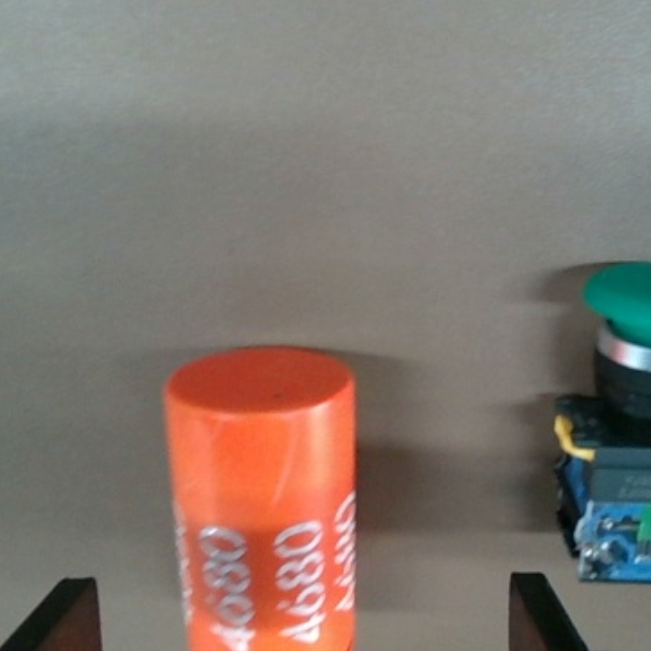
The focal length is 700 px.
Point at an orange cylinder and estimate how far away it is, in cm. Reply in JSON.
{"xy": [261, 418], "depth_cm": 15.6}
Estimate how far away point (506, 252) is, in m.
0.181
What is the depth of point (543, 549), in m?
0.208
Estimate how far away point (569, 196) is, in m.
0.176
